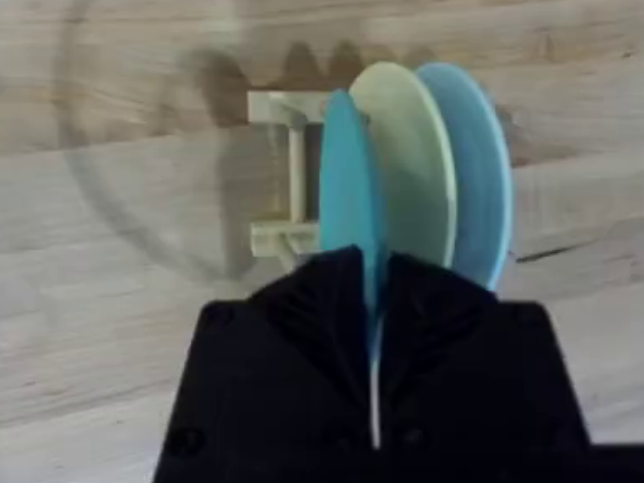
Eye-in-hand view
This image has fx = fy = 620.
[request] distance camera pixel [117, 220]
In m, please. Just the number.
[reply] 0.315
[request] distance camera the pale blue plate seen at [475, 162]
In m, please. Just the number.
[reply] 0.233
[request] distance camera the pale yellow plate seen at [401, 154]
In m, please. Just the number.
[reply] 0.244
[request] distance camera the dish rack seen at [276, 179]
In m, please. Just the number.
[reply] 0.326
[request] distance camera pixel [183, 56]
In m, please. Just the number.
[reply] 0.301
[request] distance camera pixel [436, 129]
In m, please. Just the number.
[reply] 0.223
